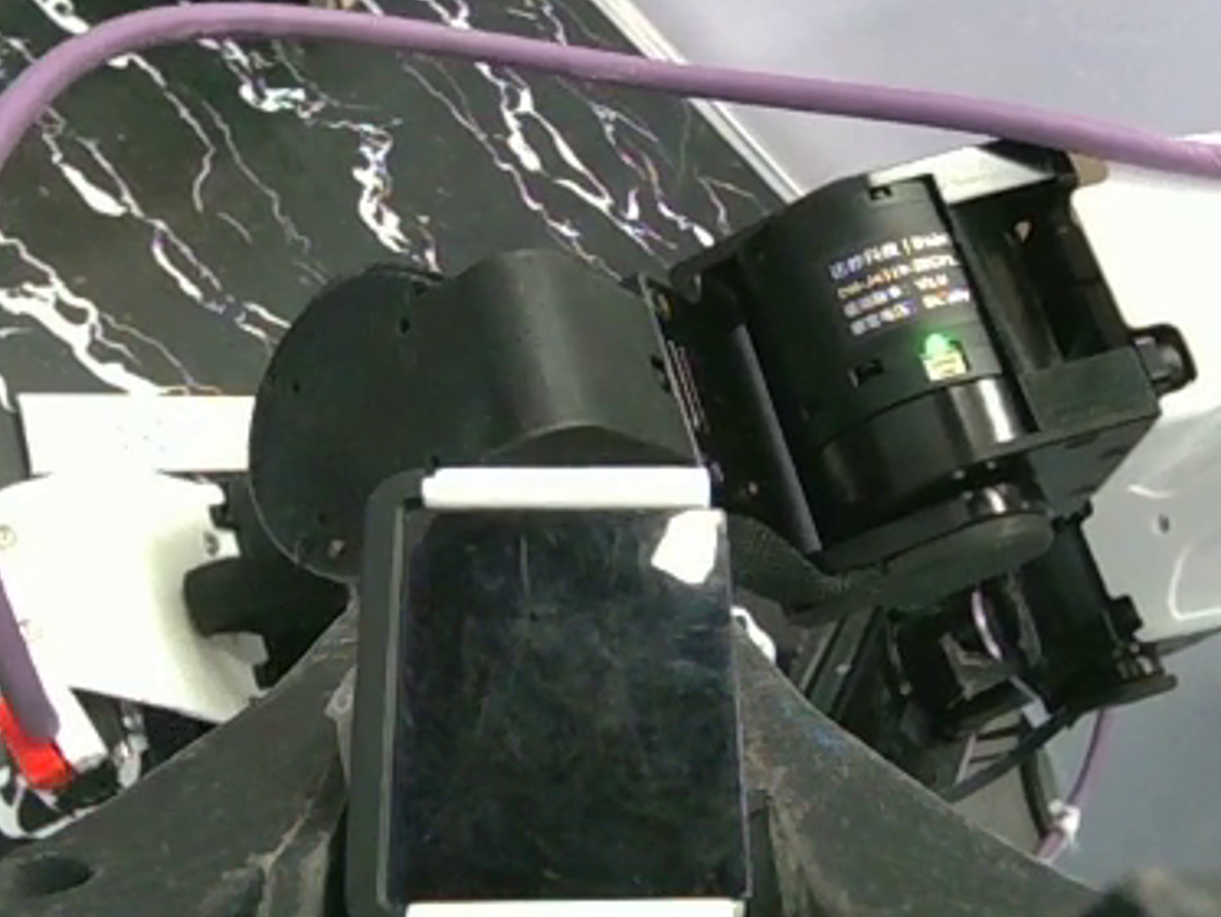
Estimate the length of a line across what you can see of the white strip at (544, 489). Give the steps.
Physical span ≈ 1.8 cm
Opposite edges: (423, 491), (708, 487)
Span in pixels = √((708 − 423)² + (491 − 487)²) = 285 px
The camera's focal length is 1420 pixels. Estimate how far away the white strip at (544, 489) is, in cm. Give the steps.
Distance from the camera = focal length × physical span / span in pixels = 1420 × 1.8 / 285 = 9.0 cm
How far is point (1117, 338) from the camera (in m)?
0.274
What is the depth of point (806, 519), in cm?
28.5
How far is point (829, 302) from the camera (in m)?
0.282
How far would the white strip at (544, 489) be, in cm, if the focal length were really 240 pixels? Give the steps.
Distance from the camera = focal length × physical span / span in pixels = 240 × 1.8 / 285 = 1.5 cm
